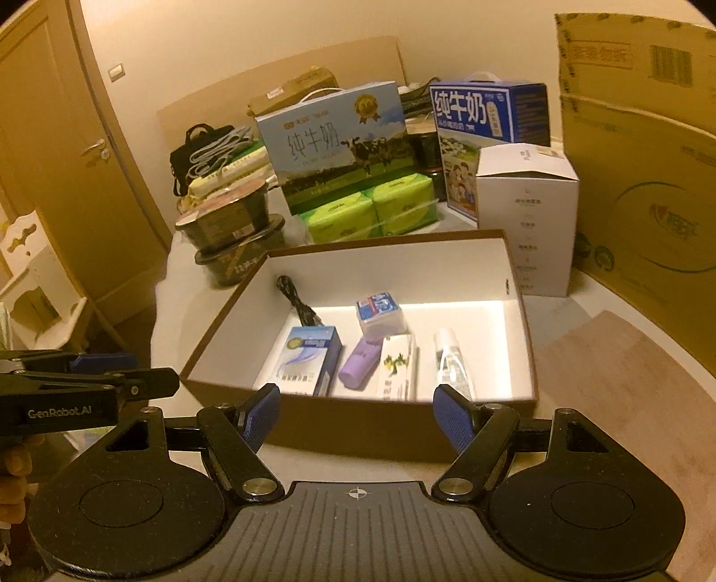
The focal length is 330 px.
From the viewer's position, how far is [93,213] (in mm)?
1342

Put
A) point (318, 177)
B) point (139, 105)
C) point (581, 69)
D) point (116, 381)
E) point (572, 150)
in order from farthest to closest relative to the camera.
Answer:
point (139, 105), point (318, 177), point (572, 150), point (581, 69), point (116, 381)

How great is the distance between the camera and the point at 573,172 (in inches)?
12.88

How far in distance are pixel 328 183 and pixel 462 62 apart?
3.833ft

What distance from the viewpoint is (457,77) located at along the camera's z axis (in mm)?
1254

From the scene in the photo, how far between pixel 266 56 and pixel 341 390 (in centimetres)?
168.8

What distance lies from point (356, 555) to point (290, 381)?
1.167 ft

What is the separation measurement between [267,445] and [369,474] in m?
0.13

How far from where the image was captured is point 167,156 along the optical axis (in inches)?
54.84

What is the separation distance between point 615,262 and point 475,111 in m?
0.33

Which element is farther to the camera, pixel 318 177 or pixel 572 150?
pixel 318 177

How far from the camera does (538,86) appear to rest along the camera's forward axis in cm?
37.6

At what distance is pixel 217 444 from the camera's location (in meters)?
0.07

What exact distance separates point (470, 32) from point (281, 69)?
920 mm

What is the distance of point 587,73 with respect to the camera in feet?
0.88

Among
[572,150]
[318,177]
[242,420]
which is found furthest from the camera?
[318,177]

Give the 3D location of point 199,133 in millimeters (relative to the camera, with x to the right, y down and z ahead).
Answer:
(-773, -871, 1354)

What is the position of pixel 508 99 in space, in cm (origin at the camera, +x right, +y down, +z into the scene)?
(22.5, -31.1, 38.6)

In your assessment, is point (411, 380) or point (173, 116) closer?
point (411, 380)

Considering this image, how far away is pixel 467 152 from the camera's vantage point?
546 mm

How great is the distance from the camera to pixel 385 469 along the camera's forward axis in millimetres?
317

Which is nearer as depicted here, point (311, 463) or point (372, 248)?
point (311, 463)

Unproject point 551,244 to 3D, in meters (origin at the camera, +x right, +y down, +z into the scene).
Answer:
(0.257, -0.086, 0.382)
